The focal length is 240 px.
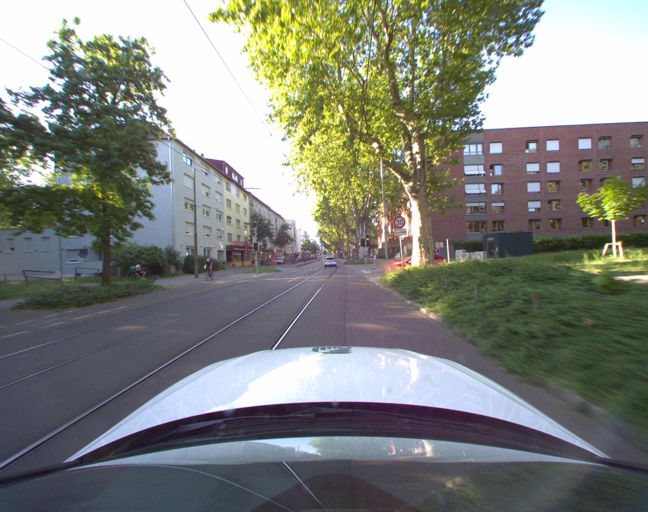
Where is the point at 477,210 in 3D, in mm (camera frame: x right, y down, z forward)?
(25772, -7587, 42067)

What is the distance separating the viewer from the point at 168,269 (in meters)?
24.4

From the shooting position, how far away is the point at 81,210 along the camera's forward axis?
10.6 m

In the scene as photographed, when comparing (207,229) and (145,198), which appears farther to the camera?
(207,229)

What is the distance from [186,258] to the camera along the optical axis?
26.3m

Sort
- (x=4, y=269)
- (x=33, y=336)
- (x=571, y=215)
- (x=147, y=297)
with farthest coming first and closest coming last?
(x=571, y=215) > (x=4, y=269) > (x=147, y=297) > (x=33, y=336)

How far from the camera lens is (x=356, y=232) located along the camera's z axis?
48484 millimetres

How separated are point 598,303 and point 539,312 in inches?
35.1

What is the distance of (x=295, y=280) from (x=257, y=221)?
32.7 metres

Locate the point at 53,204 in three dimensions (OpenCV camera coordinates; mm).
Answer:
(-11014, -1976, 9716)

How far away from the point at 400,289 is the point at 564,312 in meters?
6.14

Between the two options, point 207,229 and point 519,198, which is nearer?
point 207,229

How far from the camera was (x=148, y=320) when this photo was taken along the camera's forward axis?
21.3ft

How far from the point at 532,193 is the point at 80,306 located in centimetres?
5270

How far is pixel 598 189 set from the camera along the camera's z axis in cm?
1534

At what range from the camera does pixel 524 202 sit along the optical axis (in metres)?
38.7

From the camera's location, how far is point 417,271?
340 inches

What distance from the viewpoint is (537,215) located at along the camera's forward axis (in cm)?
3871

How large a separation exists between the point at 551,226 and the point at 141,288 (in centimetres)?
5270

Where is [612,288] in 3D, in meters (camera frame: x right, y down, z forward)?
(5.63, 0.66, 4.80)

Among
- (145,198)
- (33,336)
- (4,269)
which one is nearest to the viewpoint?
(33,336)

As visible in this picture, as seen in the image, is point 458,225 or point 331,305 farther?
point 458,225

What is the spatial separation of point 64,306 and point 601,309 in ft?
49.8
